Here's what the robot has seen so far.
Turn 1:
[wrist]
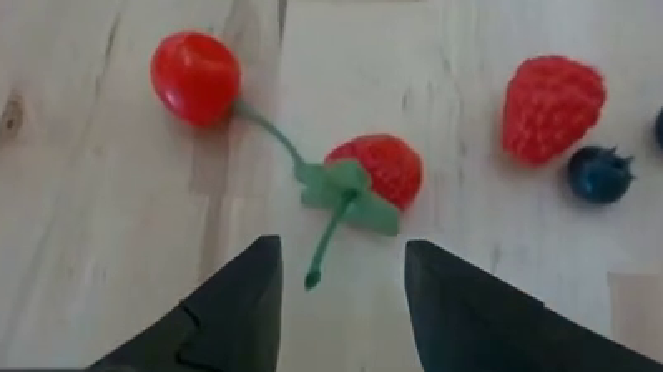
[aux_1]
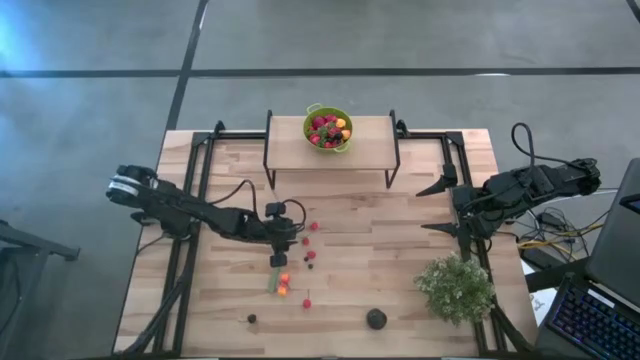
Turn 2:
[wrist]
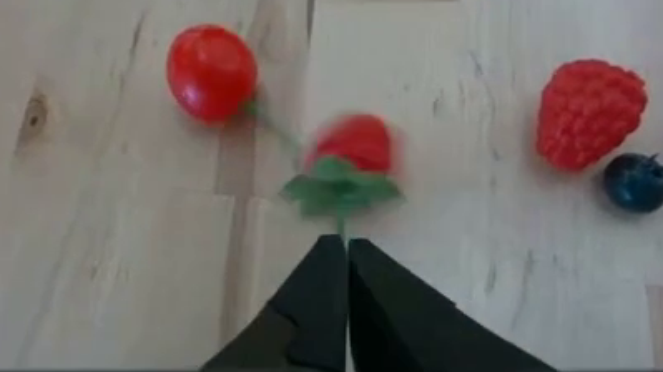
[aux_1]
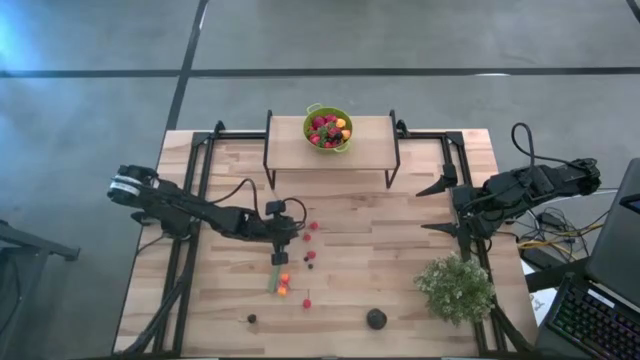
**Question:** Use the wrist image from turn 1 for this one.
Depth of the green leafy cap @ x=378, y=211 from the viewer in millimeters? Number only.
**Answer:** 132

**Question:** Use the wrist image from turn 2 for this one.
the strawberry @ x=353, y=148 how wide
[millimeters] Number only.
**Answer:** 31

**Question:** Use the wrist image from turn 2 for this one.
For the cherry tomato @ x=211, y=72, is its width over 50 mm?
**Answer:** No.

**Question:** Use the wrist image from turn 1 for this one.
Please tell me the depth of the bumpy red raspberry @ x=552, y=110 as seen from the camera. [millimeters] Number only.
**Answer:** 131

